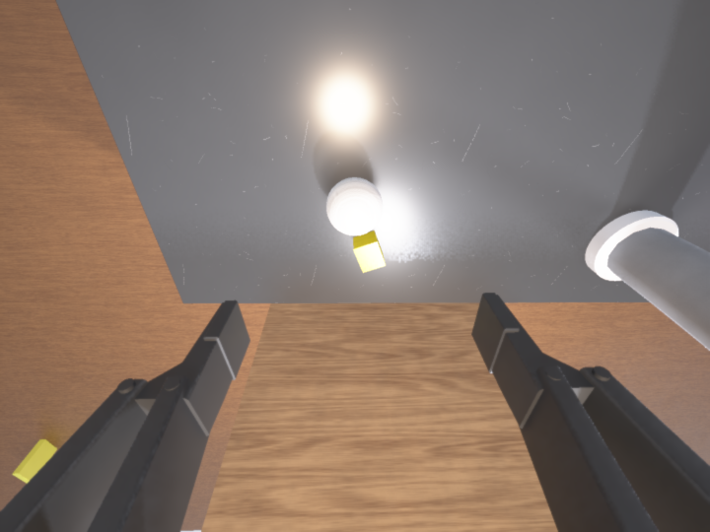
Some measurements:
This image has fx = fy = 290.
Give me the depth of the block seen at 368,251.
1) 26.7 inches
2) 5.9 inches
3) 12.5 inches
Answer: 3) 12.5 inches
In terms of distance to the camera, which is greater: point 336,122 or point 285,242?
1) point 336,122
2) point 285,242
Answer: 2) point 285,242
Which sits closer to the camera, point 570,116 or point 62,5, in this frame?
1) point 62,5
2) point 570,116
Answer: 1) point 62,5
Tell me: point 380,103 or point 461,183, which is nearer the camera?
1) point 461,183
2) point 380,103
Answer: 2) point 380,103
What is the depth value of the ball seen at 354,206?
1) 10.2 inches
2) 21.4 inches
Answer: 1) 10.2 inches
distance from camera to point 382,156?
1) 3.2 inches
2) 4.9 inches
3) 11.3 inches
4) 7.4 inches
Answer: 3) 11.3 inches
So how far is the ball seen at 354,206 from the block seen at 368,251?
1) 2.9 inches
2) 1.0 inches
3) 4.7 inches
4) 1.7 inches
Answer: 1) 2.9 inches
